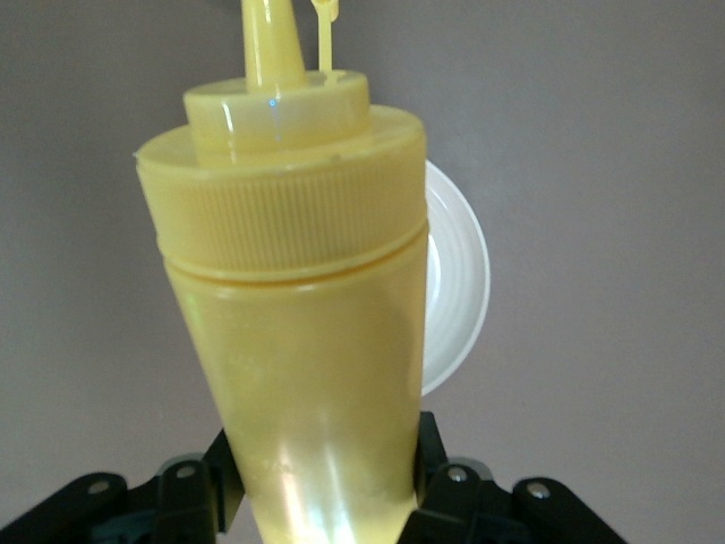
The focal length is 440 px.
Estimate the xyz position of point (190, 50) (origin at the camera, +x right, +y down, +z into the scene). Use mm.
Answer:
(-117, -149, 290)

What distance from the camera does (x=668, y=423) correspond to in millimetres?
346

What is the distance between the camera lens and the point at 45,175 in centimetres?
31.5

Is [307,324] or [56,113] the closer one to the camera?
[307,324]

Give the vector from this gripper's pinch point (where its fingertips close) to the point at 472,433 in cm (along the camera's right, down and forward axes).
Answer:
(9.8, 7.0, 19.1)

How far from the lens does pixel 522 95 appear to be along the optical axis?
290 millimetres

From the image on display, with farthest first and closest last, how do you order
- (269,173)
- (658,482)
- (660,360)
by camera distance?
(658,482), (660,360), (269,173)

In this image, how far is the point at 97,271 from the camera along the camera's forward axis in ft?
1.09

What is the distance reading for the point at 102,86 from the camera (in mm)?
298

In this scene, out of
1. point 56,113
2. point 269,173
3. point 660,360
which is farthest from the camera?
point 660,360

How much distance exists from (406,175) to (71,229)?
0.34m

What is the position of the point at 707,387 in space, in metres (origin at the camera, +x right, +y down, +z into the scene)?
(0.266, 0.088, 0.337)

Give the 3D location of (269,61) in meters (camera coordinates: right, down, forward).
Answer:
(-0.016, -0.035, 0.072)

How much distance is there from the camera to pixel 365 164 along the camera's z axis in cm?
7.0

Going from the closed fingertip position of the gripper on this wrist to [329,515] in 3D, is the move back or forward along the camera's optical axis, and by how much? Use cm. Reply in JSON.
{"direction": "back", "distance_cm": 5.1}

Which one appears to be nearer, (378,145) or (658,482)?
(378,145)

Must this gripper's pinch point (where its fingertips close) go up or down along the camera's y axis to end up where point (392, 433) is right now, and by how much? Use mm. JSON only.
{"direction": "up", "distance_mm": 21}

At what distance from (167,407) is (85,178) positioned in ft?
0.62

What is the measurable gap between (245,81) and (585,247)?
0.30 m

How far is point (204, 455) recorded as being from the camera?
12.7 cm

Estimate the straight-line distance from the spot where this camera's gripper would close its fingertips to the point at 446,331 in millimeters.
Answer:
173

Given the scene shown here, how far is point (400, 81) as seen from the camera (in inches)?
11.43

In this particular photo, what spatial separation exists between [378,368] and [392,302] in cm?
1.5

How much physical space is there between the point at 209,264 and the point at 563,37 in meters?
0.30

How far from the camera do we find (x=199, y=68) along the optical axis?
293 mm

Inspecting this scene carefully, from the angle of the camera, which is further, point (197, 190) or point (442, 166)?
point (442, 166)

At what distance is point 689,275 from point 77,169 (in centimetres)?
45.0
